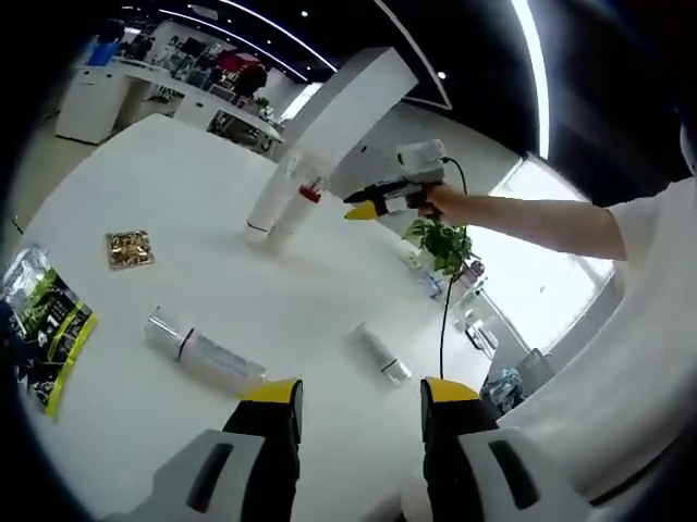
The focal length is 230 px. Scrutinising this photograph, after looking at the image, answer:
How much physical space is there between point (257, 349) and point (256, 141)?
137.44 inches

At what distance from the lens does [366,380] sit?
1.016 feet

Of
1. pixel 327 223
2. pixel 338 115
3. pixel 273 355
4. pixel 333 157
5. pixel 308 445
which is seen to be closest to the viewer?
pixel 308 445

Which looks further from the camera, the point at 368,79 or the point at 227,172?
the point at 368,79

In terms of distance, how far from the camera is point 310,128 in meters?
2.212

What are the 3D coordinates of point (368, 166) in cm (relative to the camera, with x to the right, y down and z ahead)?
(15.0, -165.2, 322.4)

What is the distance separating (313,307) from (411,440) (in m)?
0.256

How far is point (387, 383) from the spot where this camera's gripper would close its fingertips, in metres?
0.246

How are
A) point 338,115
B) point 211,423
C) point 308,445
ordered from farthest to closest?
point 338,115, point 308,445, point 211,423

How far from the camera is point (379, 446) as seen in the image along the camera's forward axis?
223 mm

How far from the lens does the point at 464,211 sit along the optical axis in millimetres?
347

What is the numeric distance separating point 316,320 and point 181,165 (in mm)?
460

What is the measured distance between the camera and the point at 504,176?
2163mm

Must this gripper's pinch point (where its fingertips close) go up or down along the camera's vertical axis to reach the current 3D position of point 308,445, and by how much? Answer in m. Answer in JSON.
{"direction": "down", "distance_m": 0.114}

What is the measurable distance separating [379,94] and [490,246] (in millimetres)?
2255

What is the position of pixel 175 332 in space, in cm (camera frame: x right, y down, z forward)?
(-15.5, 4.8, 14.5)

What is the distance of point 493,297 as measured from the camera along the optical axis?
6.995ft

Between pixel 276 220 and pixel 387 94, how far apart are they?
2895 millimetres

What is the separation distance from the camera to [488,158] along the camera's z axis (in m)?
2.285

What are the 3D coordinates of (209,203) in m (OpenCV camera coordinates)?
(-0.280, -0.135, 0.351)

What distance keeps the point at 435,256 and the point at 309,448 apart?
1.032 meters

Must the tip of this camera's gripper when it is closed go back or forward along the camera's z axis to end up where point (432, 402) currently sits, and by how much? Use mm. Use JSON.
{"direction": "back", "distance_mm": 43}

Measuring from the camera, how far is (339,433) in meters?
0.208

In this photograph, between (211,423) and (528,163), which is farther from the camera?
(528,163)

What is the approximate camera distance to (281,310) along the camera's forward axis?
0.302m

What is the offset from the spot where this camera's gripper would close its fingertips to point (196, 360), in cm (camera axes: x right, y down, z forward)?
(-13.3, 2.1, 2.4)

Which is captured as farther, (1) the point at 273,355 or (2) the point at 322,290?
(2) the point at 322,290
